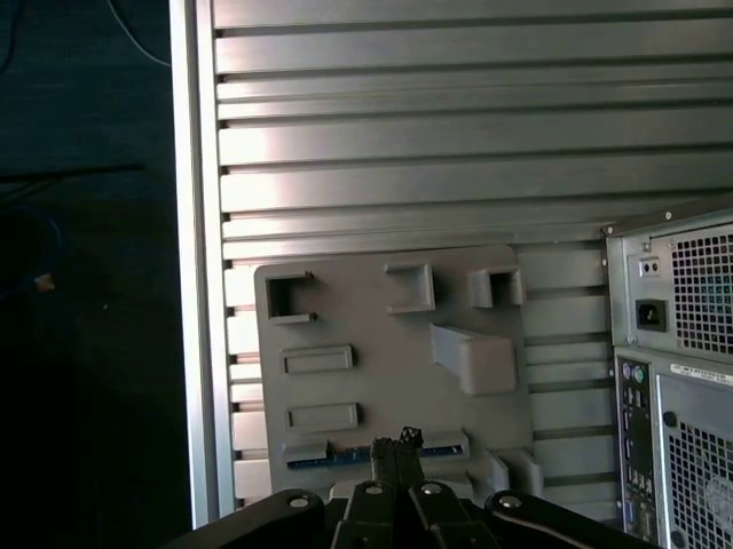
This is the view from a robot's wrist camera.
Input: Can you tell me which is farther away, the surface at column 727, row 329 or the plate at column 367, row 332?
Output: I think the plate at column 367, row 332.
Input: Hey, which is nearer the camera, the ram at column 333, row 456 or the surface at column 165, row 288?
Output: Going with the ram at column 333, row 456.
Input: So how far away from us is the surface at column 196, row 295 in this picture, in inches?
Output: 14.8 inches, roughly.
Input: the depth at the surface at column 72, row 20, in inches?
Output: Its depth is about 48.8 inches.
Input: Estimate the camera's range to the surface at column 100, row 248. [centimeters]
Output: I'd estimate 120.3 centimeters.
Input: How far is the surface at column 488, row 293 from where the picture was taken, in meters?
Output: Its depth is about 0.337 meters.
